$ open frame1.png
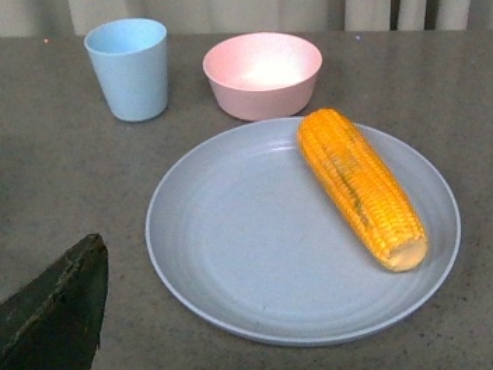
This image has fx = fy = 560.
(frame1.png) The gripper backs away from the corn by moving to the left.
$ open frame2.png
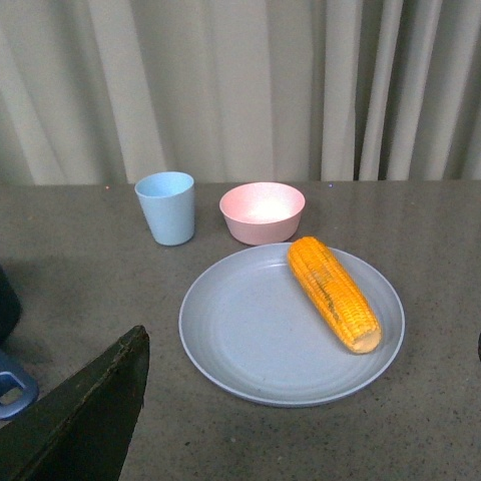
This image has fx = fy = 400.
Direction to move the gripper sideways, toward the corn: right.
